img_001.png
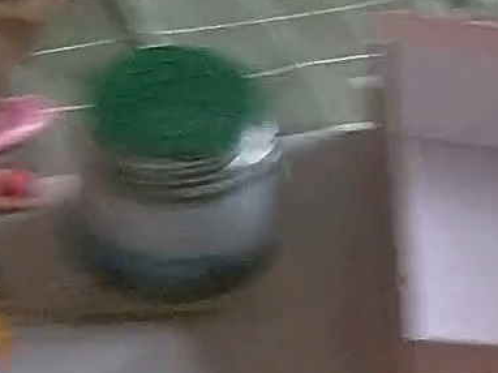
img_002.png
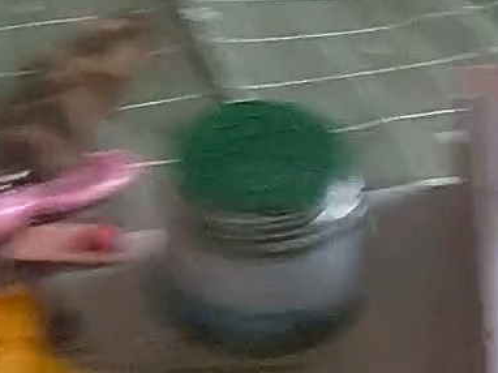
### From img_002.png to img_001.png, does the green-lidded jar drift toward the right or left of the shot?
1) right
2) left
2

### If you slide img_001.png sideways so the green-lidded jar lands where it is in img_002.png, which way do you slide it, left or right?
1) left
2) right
2

